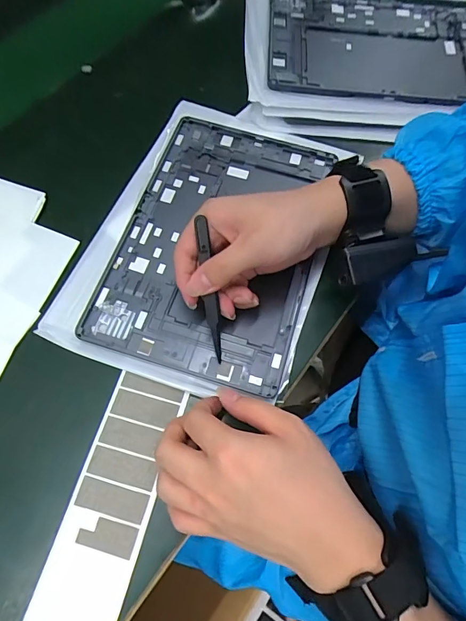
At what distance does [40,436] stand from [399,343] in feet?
0.95

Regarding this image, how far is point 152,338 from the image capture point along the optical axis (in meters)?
0.34

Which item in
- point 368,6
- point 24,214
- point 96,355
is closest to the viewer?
point 96,355

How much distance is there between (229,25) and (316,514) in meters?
0.54

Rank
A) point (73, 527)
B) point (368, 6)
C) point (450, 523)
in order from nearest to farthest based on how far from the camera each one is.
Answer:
point (450, 523), point (73, 527), point (368, 6)

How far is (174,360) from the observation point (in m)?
0.33

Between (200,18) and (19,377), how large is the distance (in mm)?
479

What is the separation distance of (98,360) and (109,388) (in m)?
0.03

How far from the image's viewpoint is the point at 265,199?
0.988 feet

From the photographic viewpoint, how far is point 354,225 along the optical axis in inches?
12.59

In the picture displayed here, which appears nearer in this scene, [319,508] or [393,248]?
[319,508]

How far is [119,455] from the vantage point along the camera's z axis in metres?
0.30

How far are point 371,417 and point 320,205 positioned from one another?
17.4 cm

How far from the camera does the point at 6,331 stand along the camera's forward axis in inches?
13.06

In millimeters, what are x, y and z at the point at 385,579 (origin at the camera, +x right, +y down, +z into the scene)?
(81, 144, 220)

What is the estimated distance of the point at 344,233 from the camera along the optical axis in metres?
0.33

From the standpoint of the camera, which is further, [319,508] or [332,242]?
[332,242]

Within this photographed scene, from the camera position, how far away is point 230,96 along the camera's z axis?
44.6 cm

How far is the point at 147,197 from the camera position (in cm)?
38.9

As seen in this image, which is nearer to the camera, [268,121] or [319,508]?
[319,508]

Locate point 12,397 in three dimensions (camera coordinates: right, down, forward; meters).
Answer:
(-0.170, 0.067, 0.319)

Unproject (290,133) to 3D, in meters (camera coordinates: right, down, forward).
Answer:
(0.061, -0.186, 0.434)

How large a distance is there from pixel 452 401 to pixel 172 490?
17.2 centimetres
